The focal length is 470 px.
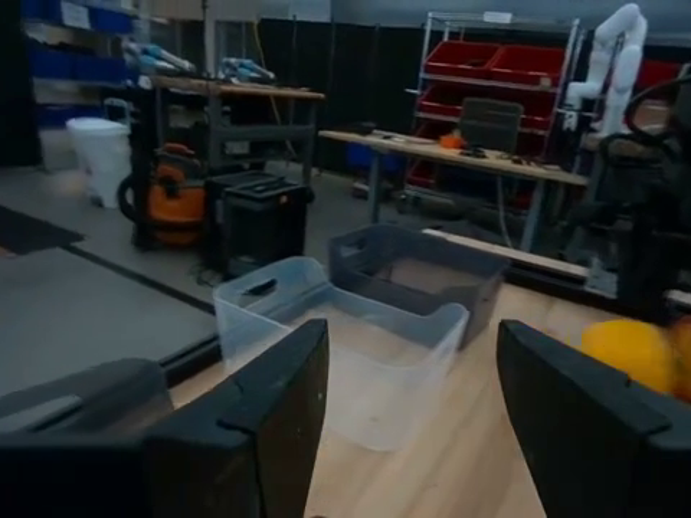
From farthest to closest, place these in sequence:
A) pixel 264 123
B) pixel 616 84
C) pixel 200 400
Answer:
pixel 264 123, pixel 616 84, pixel 200 400

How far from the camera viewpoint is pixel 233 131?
3.466 metres

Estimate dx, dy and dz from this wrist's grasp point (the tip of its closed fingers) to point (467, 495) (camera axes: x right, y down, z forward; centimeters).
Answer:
(6.7, 14.4, 20.6)

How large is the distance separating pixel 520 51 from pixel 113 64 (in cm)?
346.2

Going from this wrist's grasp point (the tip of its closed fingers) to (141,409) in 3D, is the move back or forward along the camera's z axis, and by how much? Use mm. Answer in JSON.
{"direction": "forward", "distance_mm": 190}

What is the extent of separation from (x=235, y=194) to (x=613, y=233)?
81.92 inches

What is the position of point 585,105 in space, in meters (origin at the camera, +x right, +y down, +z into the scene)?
(1.272, -0.814, 2.386)

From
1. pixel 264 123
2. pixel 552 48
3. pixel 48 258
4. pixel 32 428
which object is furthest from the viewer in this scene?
pixel 264 123

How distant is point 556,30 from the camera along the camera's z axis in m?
3.261

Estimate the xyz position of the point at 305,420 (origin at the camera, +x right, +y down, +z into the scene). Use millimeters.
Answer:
(-7, 29, 84)

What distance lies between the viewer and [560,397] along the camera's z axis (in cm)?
7.5

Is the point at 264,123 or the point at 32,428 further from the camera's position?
the point at 264,123

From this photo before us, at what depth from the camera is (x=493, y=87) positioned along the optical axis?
11.181ft

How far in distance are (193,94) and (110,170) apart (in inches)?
32.27

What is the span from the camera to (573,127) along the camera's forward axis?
2.532m

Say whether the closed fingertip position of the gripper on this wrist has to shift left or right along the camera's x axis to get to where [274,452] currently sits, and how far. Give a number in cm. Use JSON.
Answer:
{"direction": "left", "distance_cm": 2.8}

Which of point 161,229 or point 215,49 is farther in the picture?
point 215,49

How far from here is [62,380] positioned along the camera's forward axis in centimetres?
28.2

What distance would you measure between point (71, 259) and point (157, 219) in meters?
0.488

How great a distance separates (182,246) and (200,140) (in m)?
1.006

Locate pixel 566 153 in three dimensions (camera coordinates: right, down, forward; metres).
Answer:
(1.437, -0.688, 2.935)

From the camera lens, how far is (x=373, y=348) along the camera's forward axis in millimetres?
490

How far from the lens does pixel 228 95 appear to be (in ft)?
11.734

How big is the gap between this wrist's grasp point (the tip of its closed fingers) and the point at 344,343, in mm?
394

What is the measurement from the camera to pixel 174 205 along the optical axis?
8.976ft

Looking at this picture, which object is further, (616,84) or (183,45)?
(183,45)
